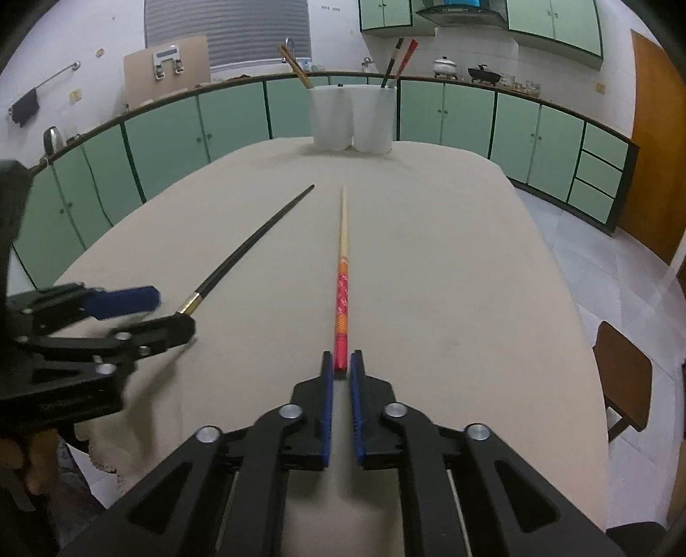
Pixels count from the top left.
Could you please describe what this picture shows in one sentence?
Two black grippers reach over a pale table in a kitchen, one holding a dark stick and the other positioned at a red and yellow chopstick, with two white cups holding more sticks at the far end.
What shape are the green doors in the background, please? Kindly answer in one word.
Rectangular
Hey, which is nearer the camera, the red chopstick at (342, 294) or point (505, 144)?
The red chopstick at (342, 294).
